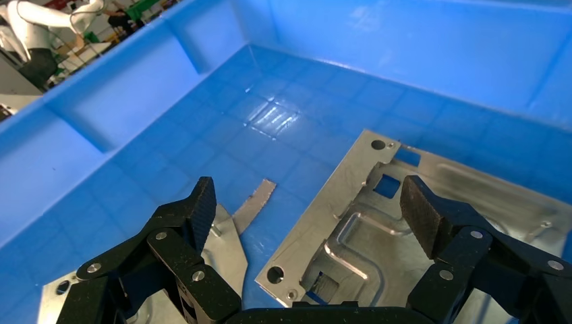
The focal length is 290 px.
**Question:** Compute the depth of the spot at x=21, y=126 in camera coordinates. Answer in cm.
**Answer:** 21.5 cm, roughly.

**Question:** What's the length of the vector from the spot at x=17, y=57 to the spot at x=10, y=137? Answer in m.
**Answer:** Just about 1.914 m.

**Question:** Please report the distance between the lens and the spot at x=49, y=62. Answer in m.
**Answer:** 1.581 m.

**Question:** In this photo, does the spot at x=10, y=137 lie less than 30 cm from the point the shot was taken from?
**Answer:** yes

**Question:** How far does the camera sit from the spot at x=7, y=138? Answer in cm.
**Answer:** 21.1 cm from the camera.

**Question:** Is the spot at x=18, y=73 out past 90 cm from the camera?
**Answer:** yes

